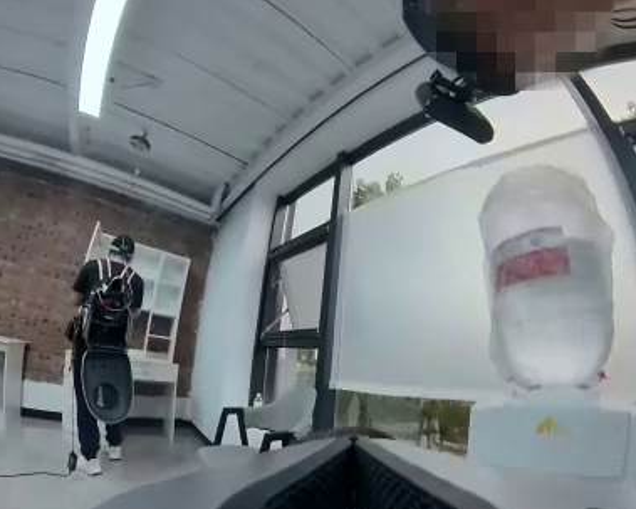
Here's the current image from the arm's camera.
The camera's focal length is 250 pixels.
<question>How far is the dispenser seen at (x=551, y=435) from where the picture was taken?</question>
<answer>0.22 metres</answer>
<question>What's the distance between the spot at (x=410, y=162) and the dispenser seen at (x=551, y=435)?</question>
<answer>1.71 metres</answer>
<question>Which of the spot at (x=292, y=367) and the spot at (x=410, y=162) is at the front, depth-wise?</question>
<answer>the spot at (x=410, y=162)</answer>
<question>What depth would a depth sensor at the camera report for the spot at (x=296, y=414)?</question>
<answer>1.10 metres</answer>
<question>The spot at (x=415, y=86) is how far from the camera?</question>
<answer>1.49 metres</answer>
<question>Can you tell how far the spot at (x=188, y=451) is from the camera?</question>
<answer>1.69 metres</answer>
